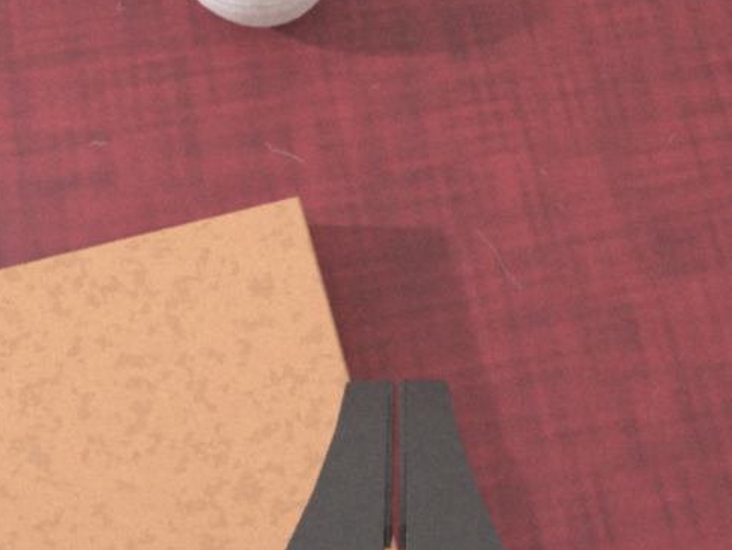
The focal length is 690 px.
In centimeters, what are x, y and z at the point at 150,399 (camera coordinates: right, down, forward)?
(-6.0, 3.5, 19.7)

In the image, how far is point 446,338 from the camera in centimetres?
23.0

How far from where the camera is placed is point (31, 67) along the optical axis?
0.251 m

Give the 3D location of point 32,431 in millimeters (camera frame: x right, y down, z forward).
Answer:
(-92, 43, 194)

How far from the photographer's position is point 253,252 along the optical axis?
208mm

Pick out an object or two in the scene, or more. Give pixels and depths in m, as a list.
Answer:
- box [126,444]: 0.194 m

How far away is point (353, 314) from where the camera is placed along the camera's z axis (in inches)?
9.12

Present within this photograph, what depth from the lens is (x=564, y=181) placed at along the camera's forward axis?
24.5 cm

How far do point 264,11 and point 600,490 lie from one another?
7.49 inches

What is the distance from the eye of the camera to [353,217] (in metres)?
0.240

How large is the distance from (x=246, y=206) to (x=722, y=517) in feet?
0.622

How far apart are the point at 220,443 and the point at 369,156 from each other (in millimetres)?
111

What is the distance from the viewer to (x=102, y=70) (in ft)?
0.826

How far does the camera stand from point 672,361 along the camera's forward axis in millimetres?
230
